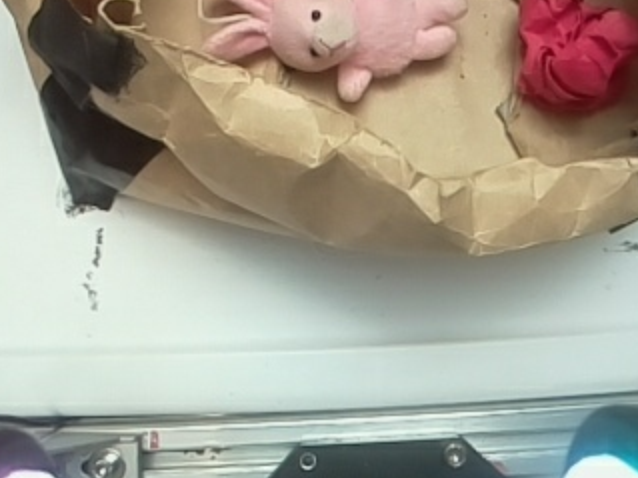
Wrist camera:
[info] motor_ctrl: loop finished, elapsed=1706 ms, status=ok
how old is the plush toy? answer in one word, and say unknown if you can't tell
unknown

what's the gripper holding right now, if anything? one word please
nothing

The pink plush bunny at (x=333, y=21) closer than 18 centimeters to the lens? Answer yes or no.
No

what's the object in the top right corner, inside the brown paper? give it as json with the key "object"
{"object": "crumpled red ball"}

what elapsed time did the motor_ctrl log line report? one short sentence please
the elapsed time was 1706 ms.

